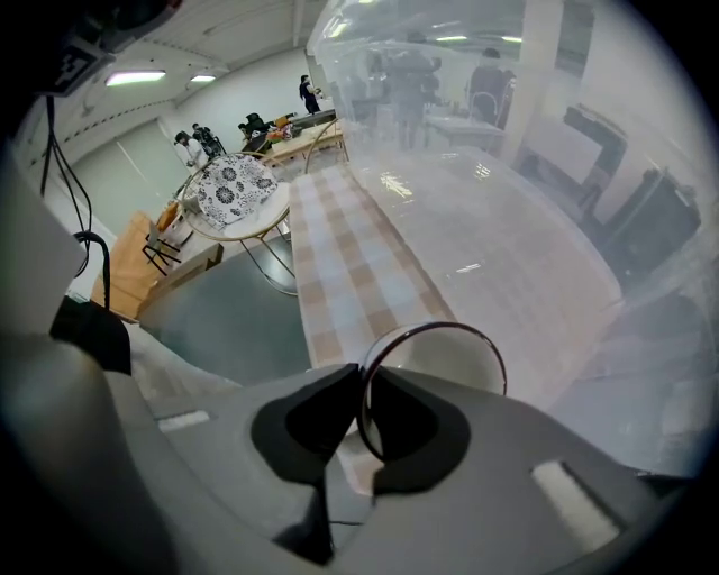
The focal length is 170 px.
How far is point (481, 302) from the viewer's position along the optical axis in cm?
19.7

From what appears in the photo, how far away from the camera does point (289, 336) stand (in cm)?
92.9

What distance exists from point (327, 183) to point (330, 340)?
0.362 m

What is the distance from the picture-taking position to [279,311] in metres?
0.997

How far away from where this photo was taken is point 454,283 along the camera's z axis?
8.44 inches

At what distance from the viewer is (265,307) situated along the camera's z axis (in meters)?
1.017

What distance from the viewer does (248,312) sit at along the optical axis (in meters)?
1.008

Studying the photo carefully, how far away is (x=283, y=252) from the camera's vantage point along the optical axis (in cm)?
123.7

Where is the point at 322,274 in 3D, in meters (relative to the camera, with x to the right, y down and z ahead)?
(-0.059, -0.013, 0.242)

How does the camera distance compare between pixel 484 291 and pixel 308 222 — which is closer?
pixel 484 291

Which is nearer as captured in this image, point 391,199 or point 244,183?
point 391,199

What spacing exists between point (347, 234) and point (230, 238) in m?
0.628

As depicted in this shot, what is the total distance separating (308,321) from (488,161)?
2.129 feet

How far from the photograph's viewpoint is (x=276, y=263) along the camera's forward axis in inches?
46.31

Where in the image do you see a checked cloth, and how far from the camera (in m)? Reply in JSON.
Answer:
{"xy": [354, 263], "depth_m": 0.247}

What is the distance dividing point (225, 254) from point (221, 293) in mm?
1024

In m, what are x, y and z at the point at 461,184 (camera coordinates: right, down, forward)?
(0.221, -0.225, 0.325)

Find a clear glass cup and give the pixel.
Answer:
(454, 353)

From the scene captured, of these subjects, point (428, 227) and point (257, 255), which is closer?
point (428, 227)
